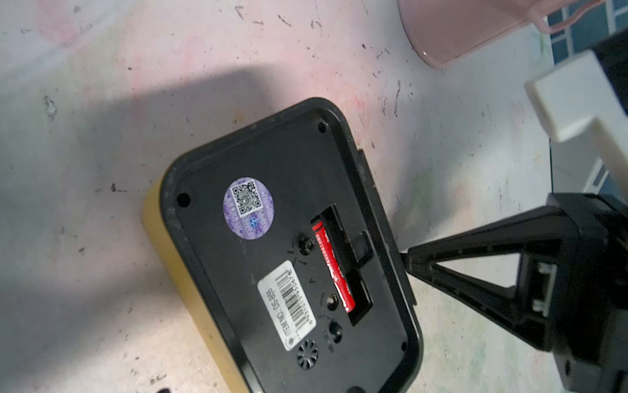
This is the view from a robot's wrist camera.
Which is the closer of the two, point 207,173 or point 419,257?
point 207,173
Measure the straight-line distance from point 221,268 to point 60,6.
0.115 m
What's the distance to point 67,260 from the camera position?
0.098 m
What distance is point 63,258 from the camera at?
0.097 m
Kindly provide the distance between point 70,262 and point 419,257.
0.193 m
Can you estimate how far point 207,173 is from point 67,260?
0.062 m
